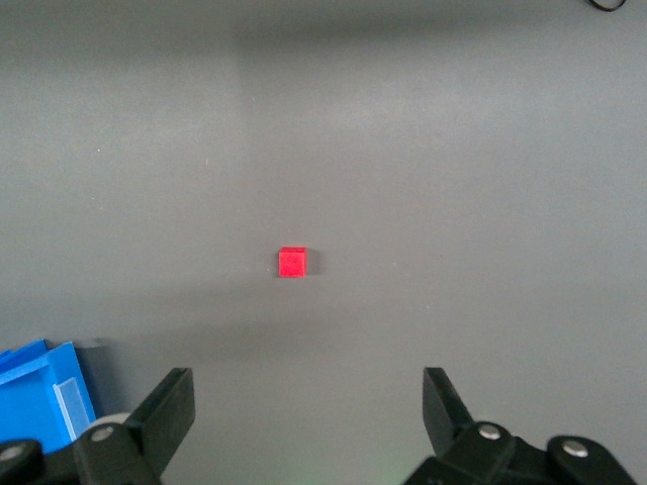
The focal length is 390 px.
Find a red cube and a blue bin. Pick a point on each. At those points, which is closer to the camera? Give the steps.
Red cube: pixel (293, 258), depth ~ 54.9 cm
Blue bin: pixel (45, 406), depth ~ 61.3 cm
Depths: 54.9 < 61.3
Closer: red cube
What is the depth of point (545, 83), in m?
0.54
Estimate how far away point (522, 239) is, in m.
0.58
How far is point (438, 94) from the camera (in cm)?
54.0
